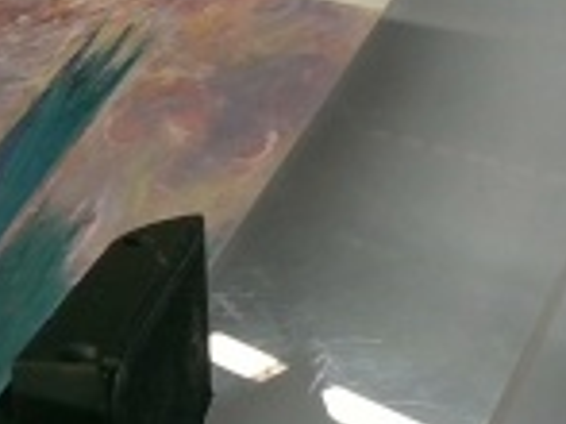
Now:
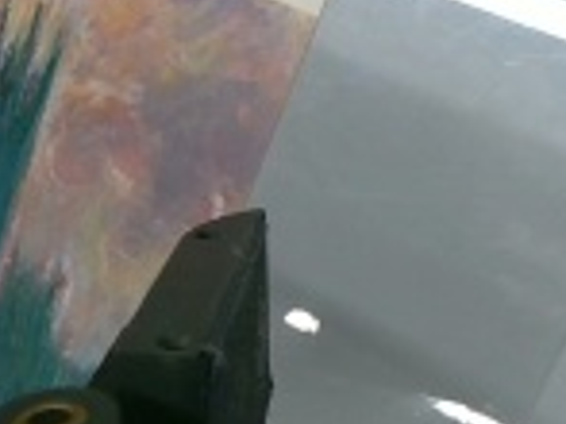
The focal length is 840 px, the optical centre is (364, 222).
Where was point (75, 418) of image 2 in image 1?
on the gripper
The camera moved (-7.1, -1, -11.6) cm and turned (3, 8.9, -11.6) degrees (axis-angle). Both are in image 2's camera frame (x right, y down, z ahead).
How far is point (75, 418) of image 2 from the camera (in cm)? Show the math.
Same point in image 1: it moves with the camera, so can't triangulate
Estimated depth: about 6.2 cm
